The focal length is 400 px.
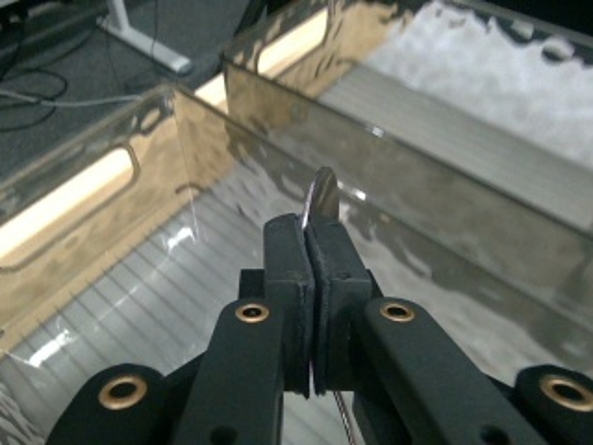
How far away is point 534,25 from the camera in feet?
0.85

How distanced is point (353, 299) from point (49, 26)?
6.410 feet

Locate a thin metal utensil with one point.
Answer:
(325, 197)

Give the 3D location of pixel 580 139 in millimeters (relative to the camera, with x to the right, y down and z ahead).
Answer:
(191, -56, 287)

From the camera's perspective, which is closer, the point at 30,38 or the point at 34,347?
the point at 34,347

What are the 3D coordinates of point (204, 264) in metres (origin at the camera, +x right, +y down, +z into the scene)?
(-0.053, 0.024, 0.228)

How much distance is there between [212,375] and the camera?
0.183 feet

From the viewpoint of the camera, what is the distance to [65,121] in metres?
1.24

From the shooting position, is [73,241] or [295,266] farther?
[73,241]

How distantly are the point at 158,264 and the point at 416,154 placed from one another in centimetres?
14.9

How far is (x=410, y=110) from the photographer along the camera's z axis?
327 mm

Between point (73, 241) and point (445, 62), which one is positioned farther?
point (445, 62)

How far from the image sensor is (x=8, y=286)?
184mm

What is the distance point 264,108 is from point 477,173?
0.16 m

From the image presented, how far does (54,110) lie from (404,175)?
4.653 feet

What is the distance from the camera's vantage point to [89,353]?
0.20 metres

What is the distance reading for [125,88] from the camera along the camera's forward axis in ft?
4.44

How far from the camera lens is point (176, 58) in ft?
4.81
